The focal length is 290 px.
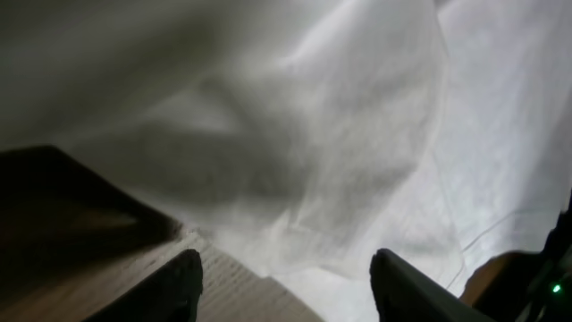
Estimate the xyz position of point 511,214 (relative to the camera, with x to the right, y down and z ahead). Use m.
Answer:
(0.204, 0.048, 0.262)

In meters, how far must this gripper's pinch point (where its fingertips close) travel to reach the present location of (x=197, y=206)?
0.035

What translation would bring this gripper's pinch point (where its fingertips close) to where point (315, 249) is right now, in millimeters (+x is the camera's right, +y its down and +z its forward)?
(13, 5, 31)

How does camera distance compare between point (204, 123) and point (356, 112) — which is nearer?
point (204, 123)

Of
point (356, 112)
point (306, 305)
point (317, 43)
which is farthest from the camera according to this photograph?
point (306, 305)

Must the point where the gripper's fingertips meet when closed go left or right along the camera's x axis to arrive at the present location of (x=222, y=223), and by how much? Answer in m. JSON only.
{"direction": "left", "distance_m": 0.022}

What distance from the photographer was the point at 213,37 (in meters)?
0.085

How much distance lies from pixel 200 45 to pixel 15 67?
44 mm

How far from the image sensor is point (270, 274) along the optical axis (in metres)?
0.125

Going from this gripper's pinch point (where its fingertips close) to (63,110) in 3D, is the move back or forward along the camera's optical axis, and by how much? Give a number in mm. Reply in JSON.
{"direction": "back", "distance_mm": 20}

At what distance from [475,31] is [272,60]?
0.408ft

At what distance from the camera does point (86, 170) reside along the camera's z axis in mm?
83

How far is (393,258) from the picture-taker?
0.271ft

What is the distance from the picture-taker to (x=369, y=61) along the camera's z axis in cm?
11.7

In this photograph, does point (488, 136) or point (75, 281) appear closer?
point (75, 281)

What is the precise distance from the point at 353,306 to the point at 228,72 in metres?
0.151

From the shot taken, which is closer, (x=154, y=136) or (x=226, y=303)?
(x=154, y=136)

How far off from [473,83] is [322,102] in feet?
0.365

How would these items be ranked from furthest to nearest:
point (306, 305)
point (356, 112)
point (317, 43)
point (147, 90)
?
point (306, 305) > point (356, 112) > point (317, 43) > point (147, 90)

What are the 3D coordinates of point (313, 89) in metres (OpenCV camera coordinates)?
(0.009, -0.026, 0.107)

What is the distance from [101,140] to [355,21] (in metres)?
0.093

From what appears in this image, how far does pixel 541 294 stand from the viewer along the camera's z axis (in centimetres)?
29.2

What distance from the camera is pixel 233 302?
0.420ft

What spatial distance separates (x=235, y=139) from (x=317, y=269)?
7.7 centimetres

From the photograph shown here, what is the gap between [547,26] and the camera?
0.196 m

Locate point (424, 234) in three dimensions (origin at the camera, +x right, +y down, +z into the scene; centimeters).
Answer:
(8.8, 4.7, 18.6)

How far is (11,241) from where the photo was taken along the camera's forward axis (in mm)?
79
